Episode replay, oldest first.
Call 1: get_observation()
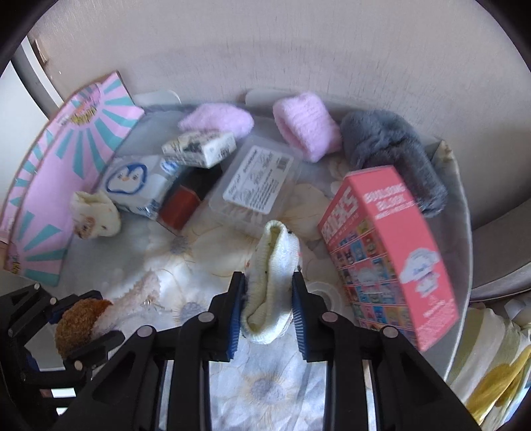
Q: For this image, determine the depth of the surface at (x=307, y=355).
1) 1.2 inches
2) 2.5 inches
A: 2
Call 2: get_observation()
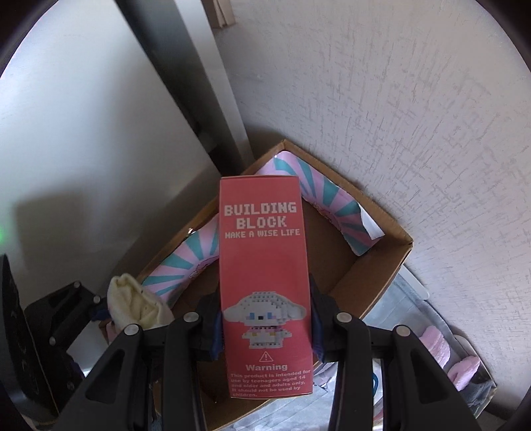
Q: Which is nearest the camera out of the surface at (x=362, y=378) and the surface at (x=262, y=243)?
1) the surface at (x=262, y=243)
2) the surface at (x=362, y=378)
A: 2
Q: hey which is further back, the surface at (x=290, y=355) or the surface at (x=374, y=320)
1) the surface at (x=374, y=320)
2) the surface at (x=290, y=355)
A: 1
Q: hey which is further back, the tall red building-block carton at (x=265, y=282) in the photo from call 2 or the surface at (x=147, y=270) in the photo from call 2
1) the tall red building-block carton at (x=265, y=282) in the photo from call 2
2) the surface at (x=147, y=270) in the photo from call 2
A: 2
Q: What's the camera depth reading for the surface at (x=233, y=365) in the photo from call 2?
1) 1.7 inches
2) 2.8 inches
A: 2
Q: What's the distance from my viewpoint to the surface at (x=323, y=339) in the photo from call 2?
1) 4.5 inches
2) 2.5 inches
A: 2
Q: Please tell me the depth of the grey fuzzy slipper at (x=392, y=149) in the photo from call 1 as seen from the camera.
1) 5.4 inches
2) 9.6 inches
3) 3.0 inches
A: 1
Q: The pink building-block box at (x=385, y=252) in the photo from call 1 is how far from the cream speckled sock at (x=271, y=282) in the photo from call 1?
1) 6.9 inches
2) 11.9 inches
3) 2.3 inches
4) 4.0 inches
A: 3
